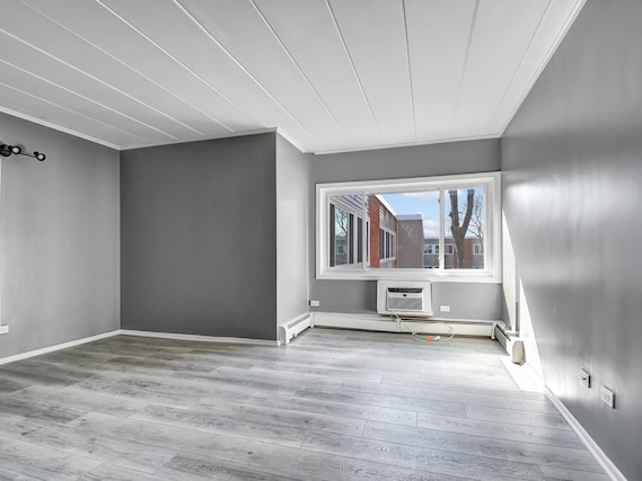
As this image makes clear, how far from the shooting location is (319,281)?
181 inches

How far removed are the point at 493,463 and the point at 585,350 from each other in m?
0.81

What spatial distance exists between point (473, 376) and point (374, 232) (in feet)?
8.02

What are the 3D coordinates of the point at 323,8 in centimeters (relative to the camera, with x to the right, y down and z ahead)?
(1, -133, 180)

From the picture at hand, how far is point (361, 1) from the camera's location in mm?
1752

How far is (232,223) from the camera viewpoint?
3.83m

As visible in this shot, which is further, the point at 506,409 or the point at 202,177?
the point at 202,177

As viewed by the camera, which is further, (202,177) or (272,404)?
(202,177)

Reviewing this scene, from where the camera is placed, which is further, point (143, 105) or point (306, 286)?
point (306, 286)

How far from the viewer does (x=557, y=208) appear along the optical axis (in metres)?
2.08

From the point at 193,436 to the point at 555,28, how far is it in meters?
3.34

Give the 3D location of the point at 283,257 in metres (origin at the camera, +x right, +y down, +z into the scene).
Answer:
(-0.45, 0.20, 3.81)

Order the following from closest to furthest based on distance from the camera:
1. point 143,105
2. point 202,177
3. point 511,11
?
point 511,11
point 143,105
point 202,177

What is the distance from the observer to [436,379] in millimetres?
2626

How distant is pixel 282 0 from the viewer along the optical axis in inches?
68.8

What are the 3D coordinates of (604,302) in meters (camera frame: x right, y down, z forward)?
(1.42, 0.31, 1.54)

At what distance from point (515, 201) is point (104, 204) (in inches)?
193

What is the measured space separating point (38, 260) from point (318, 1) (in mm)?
3761

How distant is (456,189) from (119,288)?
474 centimetres

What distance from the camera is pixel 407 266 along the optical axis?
4440mm

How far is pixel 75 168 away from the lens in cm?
381

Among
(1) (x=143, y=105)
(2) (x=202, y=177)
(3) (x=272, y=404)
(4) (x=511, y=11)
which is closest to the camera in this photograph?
(4) (x=511, y=11)

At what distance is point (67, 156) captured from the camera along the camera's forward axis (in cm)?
373
